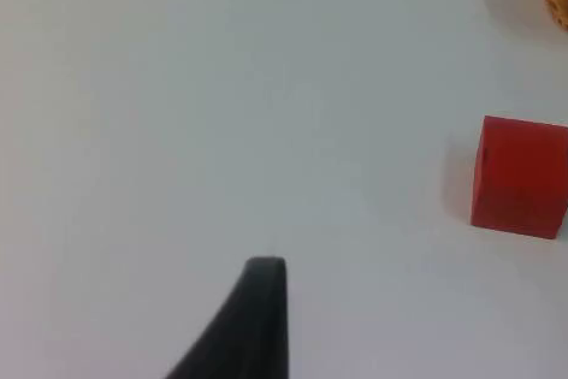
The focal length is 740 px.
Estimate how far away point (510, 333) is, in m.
0.40
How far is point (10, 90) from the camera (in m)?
0.53
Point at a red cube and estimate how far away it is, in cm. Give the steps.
Position in the image: (522, 181)
Opposite edges: (516, 233), (531, 122)
Apparent span = √((531 − 516)² + (233 − 122)²) = 112 px
Real span ≈ 6.6 cm
Distance from the camera = focal length × real span / apparent span = 740 × 6.6 / 112 = 43.6 cm
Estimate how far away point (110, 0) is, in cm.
59.1
